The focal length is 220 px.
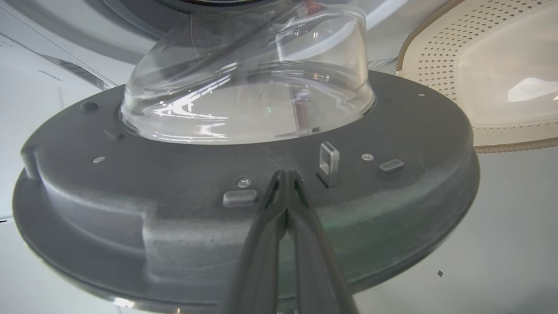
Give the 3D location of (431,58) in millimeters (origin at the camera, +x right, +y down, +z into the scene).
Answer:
(272, -205, 368)

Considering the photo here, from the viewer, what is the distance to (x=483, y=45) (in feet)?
1.167

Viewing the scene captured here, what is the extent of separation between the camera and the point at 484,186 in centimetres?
41.8

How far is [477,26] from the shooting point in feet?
1.080

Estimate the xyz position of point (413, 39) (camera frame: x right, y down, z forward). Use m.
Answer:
(0.228, -0.228, 0.351)

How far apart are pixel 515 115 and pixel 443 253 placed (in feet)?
1.163

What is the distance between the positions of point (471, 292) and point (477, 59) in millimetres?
492

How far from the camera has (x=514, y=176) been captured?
0.363 metres

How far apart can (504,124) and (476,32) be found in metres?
0.169

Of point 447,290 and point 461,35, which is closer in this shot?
point 461,35

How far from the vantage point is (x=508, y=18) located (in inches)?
12.08

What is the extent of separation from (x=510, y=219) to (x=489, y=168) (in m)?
0.101

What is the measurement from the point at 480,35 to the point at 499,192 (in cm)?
29.1

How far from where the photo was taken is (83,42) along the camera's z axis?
26.5 centimetres

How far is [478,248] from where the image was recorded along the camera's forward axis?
1.443 feet

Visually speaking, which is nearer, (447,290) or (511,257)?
(511,257)

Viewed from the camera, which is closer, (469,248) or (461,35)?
(461,35)

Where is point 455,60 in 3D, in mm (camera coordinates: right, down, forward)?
(319, -205, 370)

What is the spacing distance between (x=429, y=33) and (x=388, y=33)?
82 millimetres

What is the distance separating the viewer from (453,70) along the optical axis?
1.228 feet

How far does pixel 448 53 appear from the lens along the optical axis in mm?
365
